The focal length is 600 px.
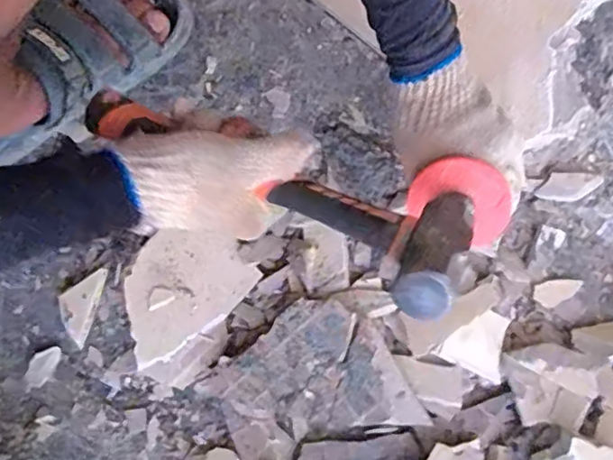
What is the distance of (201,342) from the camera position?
540 millimetres

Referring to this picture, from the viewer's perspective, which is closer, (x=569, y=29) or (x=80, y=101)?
(x=80, y=101)

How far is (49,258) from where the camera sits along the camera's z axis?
0.562m

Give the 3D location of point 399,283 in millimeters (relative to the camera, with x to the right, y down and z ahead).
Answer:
(56, 32, 364)

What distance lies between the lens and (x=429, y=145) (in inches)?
18.21

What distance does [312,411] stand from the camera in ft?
1.730

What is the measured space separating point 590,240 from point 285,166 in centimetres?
34.4

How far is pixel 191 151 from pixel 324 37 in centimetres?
29.1

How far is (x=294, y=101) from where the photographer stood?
0.594m

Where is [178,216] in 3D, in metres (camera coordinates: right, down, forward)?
(-0.082, -0.009, 0.383)

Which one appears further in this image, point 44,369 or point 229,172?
point 44,369

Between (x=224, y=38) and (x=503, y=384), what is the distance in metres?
0.425

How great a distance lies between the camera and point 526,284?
558mm

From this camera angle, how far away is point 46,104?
519 millimetres

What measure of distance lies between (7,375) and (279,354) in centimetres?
24.4

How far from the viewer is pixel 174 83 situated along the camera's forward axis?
598 mm

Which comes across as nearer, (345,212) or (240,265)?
(345,212)

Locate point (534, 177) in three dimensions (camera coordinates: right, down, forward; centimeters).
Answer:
(22.3, -5.2, 59.0)

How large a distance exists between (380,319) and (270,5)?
0.333 metres

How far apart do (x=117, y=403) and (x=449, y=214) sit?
1.112 feet

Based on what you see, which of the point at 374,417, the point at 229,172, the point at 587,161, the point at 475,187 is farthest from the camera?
the point at 587,161

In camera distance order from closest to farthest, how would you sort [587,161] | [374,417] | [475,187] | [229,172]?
[229,172] < [475,187] < [374,417] < [587,161]

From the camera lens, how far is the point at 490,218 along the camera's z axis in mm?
464
